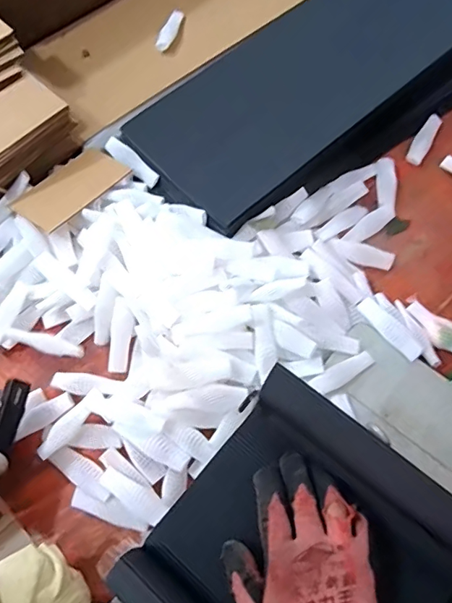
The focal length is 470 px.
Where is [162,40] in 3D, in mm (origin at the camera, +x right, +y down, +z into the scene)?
(-97, -402, 743)

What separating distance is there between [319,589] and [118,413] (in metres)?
0.28

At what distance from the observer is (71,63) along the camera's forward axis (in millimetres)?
743

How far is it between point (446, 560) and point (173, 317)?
344 mm

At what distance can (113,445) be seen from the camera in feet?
1.71

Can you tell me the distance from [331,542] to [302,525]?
0.079 feet

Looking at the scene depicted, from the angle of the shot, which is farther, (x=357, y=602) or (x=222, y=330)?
(x=222, y=330)

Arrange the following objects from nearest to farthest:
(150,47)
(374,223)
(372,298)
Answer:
1. (372,298)
2. (374,223)
3. (150,47)

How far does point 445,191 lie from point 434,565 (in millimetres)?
494

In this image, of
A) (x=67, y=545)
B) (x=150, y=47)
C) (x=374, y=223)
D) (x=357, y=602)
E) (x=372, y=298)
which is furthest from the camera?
(x=150, y=47)

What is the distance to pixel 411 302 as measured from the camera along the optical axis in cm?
57.5

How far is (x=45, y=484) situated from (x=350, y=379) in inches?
14.06

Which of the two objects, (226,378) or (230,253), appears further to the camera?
(230,253)

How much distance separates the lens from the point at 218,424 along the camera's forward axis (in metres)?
0.50

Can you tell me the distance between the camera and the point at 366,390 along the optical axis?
52.6 centimetres

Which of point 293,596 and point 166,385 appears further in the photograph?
point 166,385

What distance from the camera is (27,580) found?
400 mm

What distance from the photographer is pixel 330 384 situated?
0.52m

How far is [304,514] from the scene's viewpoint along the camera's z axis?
13.83 inches

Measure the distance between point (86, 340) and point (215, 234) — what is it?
0.21m

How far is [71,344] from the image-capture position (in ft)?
1.89

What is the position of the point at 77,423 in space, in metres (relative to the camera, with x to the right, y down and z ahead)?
(-0.161, 0.133, 0.519)

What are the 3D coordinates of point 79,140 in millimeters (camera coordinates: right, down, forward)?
(-201, -222, 667)
